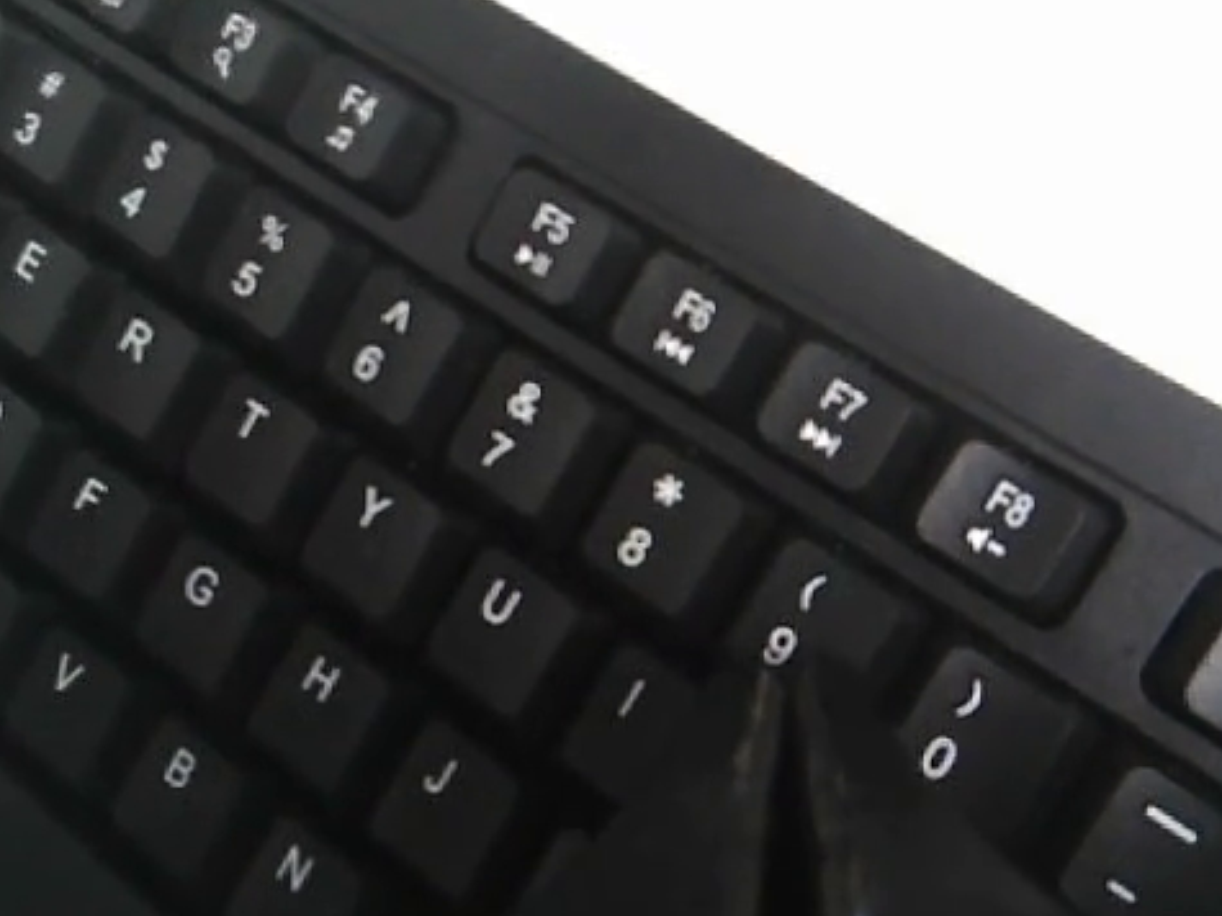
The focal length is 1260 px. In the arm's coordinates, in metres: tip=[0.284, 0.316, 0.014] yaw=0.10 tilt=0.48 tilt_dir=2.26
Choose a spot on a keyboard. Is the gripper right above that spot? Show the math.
Keyboard: pixel (255, 420)
Spot straight below the gripper: (801, 811)
Gap right in the picture ≈ -0.066 m
Gap up in the picture ≈ 0.039 m
Picture right, in the arm's axes = (cos(yaw), sin(yaw)) = (cos(0.10), sin(0.10)) = (0.995, 0.100)
Picture up, in the arm's axes = (-sin(yaw), cos(yaw)) = (-0.100, 0.995)
Move = gap right × picture right + gap up × picture up = -0.066 × (0.995, 0.100) + 0.039 × (-0.100, 0.995) = (-0.070, 0.032) m
Target = tip + move = (0.284, 0.316) + (-0.070, 0.032) = (0.214, 0.348) m
Length of the move = √((-0.070)² + 0.032²) = 0.077 m
Lined up (within 0.02 m)? 0.077 ≥ 0.02, so no
